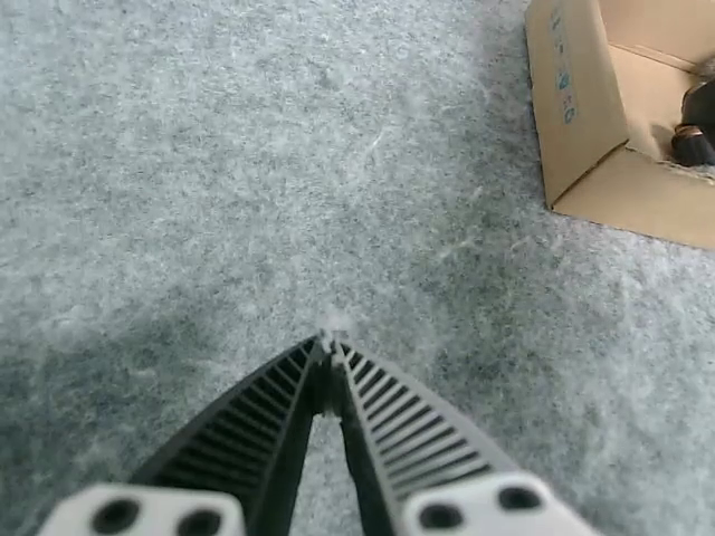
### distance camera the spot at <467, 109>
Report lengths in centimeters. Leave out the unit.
26.5

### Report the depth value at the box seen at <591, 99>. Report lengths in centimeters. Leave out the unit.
22.8

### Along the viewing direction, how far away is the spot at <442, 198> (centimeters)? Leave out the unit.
23.2

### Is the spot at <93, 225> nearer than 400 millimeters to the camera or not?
Yes

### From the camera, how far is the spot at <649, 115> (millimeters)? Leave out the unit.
305

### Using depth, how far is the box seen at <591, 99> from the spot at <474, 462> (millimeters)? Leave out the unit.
201

